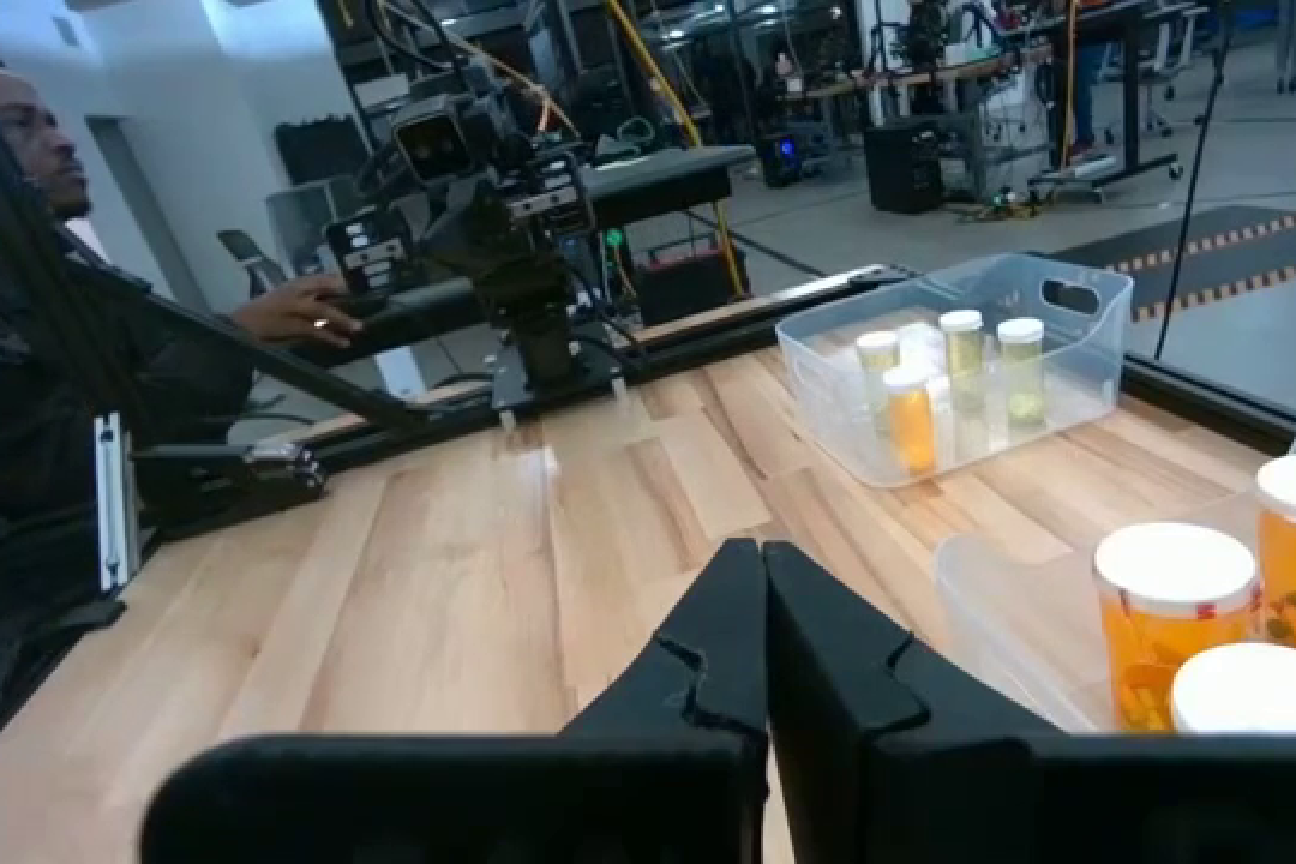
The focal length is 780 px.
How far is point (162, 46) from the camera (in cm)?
425.5
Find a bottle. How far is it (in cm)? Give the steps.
Position in the image: (1021, 332)
Edges: (1020, 318), (1024, 425)
Size in pixels = sqrt((1024 - 1020)^2 + (425 - 318)^2) = 107 px
Actual size ≈ 6.8 cm
Distance from the camera = focal length * actual size / size in pixels = 780 * 6.8 / 107 = 49.6 cm
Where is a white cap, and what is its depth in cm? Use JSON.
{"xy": [1256, 687], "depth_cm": 20.4}
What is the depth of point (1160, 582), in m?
0.241
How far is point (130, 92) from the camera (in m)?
4.259
